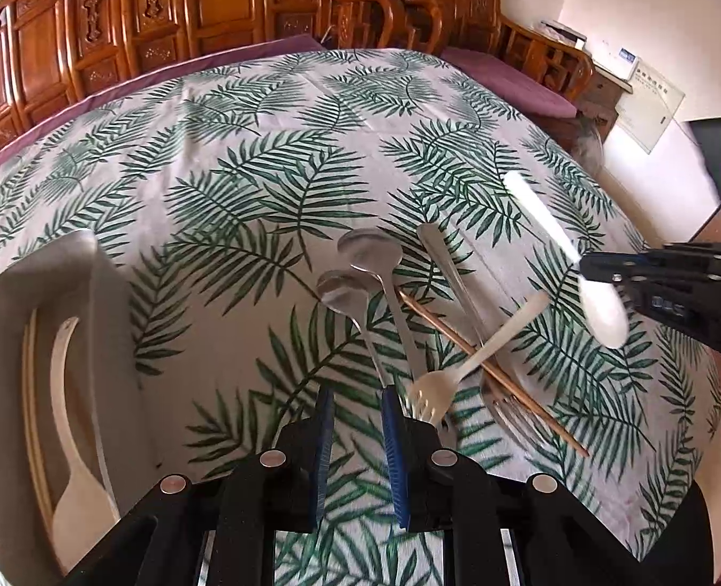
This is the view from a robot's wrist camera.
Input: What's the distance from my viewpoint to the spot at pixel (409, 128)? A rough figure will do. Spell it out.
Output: thirteen inches
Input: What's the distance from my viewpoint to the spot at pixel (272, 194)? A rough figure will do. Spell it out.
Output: ten inches
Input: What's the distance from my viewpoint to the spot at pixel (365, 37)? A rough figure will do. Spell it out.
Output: twenty-six inches
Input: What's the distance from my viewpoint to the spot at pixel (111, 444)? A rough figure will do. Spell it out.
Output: four inches
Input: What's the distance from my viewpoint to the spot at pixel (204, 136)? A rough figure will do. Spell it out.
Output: twelve inches
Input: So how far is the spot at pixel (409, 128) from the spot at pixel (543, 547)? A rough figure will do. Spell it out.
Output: fifteen inches
